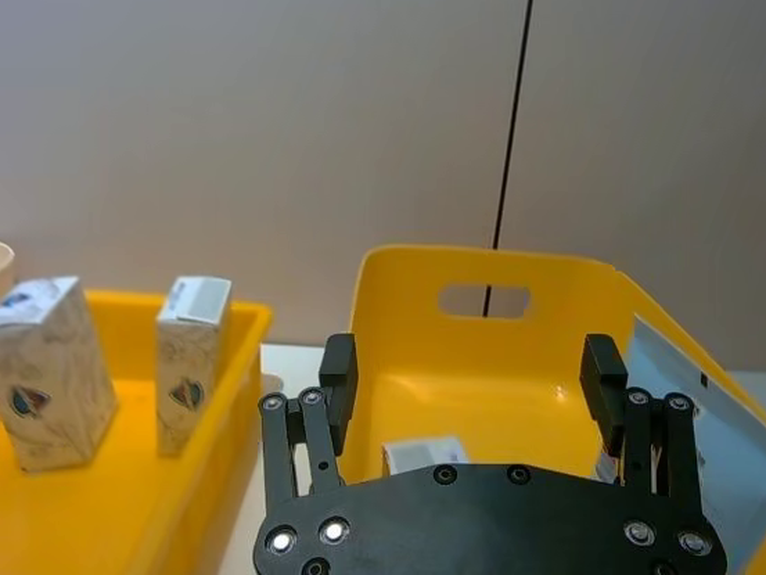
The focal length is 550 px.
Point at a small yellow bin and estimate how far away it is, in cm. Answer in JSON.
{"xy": [107, 520], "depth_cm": 30.0}
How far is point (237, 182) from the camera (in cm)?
44.0
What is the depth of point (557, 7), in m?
0.407
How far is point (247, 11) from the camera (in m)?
0.396
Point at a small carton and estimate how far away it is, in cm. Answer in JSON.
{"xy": [51, 381], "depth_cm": 30.2}
